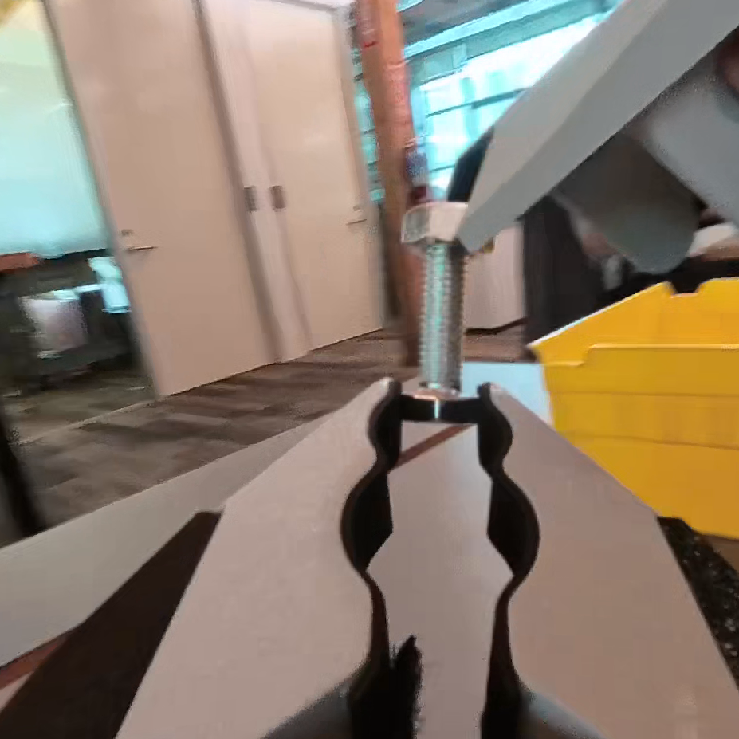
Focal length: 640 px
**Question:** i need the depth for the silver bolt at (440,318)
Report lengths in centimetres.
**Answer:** 13.2 centimetres

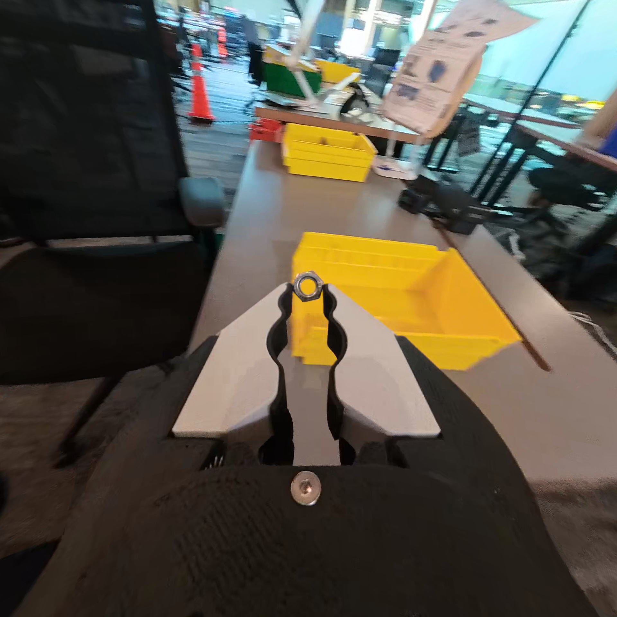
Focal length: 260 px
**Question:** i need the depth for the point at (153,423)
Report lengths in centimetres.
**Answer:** 6.6 centimetres

